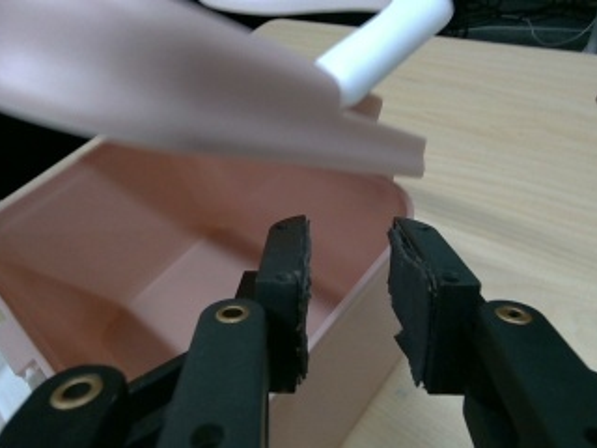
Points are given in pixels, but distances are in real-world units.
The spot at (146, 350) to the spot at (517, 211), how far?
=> Best guess: 31.0 centimetres.
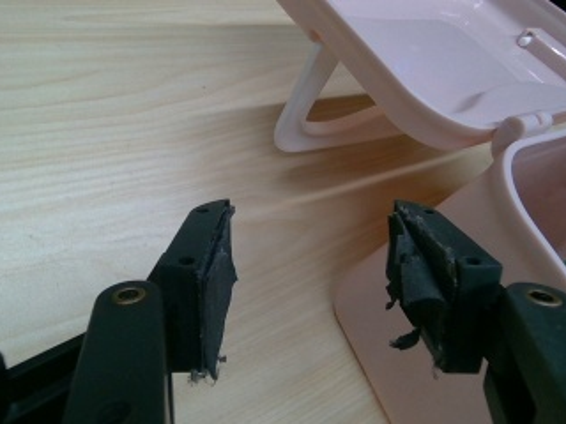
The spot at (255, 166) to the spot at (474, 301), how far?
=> Best guess: 18.7 centimetres.
